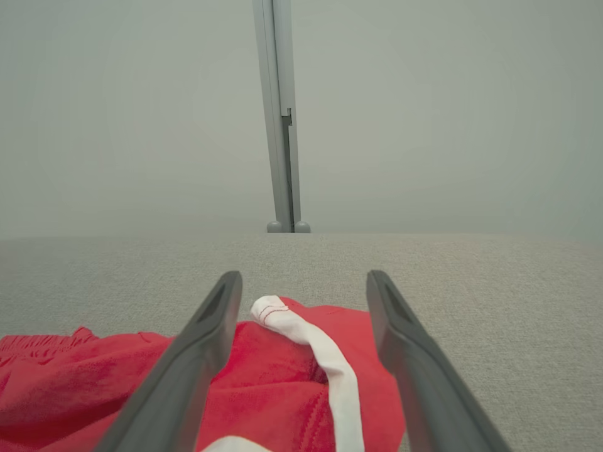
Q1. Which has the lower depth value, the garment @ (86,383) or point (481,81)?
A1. The garment @ (86,383)

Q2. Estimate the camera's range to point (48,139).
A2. 76.6 centimeters

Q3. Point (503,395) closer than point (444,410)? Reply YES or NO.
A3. NO

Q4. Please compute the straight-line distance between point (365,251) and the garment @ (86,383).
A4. 31.1 centimeters

